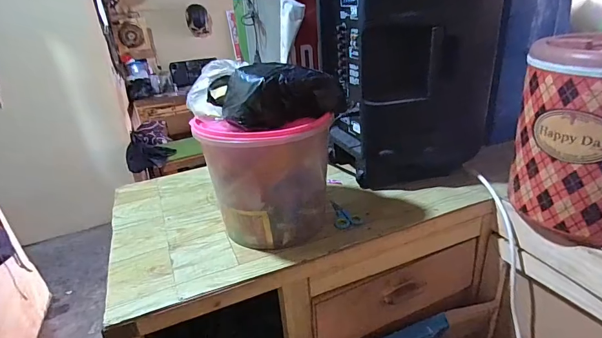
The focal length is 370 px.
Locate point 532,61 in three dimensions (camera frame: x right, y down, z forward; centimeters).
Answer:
(41.3, -19.2, 66.3)

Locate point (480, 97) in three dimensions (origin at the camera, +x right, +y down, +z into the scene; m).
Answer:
(0.394, -0.158, 0.817)

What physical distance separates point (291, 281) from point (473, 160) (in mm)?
535

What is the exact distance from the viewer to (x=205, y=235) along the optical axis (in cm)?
76.7

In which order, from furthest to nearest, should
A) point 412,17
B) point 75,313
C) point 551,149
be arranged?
point 75,313
point 412,17
point 551,149

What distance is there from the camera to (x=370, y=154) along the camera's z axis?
853 mm

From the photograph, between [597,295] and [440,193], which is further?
[440,193]

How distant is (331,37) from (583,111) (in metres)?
0.533

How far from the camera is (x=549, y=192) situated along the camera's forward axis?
0.658 meters

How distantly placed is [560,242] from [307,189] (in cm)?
48.0

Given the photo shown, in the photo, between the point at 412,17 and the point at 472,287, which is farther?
the point at 472,287

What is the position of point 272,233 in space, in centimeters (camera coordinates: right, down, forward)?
(-5.2, 11.9, 68.6)

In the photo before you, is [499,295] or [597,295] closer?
[597,295]

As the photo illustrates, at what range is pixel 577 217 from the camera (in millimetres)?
635

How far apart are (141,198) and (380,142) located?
24.08 inches

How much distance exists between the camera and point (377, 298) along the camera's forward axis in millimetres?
770

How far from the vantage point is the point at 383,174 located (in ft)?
2.866

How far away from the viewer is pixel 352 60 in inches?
34.38

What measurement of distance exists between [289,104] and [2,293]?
1960 millimetres

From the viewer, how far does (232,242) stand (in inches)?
28.88

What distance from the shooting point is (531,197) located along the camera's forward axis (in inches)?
27.38

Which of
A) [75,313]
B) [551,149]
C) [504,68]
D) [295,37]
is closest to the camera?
[551,149]

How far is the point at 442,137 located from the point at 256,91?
1.513ft
